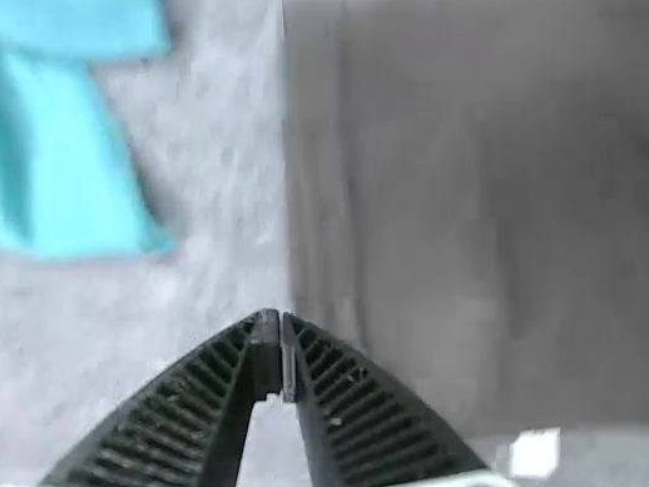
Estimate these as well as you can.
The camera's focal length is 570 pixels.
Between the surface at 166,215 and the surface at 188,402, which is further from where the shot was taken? The surface at 166,215.
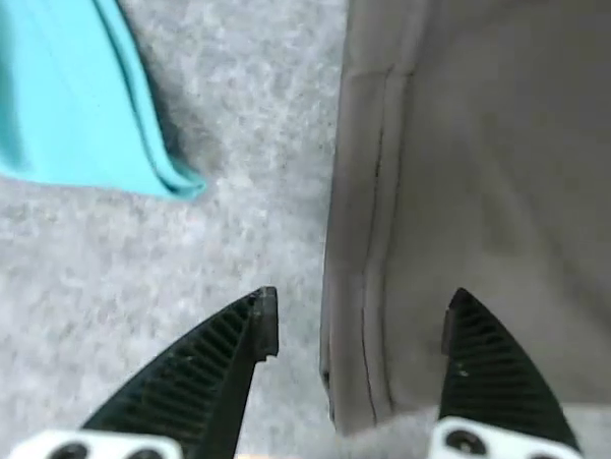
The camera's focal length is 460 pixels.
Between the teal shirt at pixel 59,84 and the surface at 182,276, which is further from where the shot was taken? The surface at 182,276.
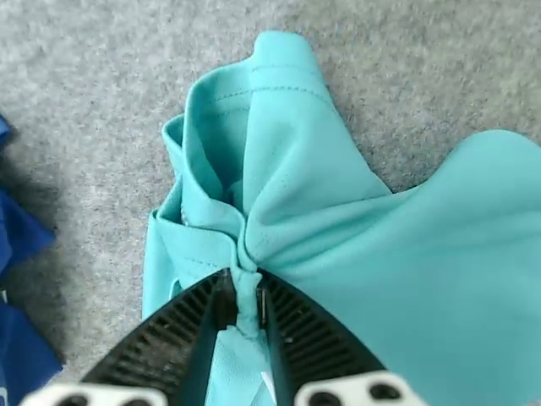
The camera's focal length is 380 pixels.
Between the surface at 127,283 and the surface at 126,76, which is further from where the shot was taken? The surface at 127,283.
